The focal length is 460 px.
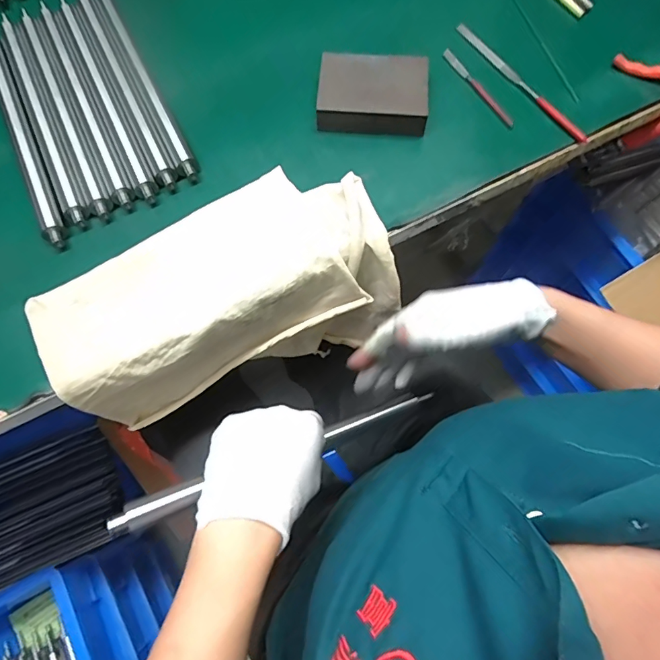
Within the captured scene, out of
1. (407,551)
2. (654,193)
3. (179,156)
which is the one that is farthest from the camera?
(654,193)

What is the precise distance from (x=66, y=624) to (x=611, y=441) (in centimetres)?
66.7

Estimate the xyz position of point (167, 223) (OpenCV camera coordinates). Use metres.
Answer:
(-0.146, -0.095, 0.413)

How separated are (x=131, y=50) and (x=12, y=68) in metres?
0.110

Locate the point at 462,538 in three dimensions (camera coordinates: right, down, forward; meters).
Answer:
(0.062, 0.098, 0.218)

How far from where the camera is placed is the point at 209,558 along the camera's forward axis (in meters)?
0.268

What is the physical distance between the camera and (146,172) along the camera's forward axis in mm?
394

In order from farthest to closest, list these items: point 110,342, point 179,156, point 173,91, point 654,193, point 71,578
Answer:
point 654,193, point 71,578, point 173,91, point 179,156, point 110,342

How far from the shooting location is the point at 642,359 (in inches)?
13.90

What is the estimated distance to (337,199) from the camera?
14.89 inches

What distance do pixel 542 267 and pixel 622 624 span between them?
0.730m

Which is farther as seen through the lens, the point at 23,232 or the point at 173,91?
the point at 173,91

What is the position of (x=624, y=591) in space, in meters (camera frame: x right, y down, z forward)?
(0.109, 0.096, 0.171)

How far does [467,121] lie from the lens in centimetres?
42.8

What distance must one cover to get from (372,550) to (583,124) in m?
0.417

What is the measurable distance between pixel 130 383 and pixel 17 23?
1.296 ft

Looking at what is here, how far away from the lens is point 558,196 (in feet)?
2.214

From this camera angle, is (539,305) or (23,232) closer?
(539,305)

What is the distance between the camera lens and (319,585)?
255mm

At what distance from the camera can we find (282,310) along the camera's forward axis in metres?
0.386

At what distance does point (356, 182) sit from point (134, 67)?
250 mm

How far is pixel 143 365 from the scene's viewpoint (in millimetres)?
354

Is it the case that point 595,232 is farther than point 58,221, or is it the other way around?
point 595,232
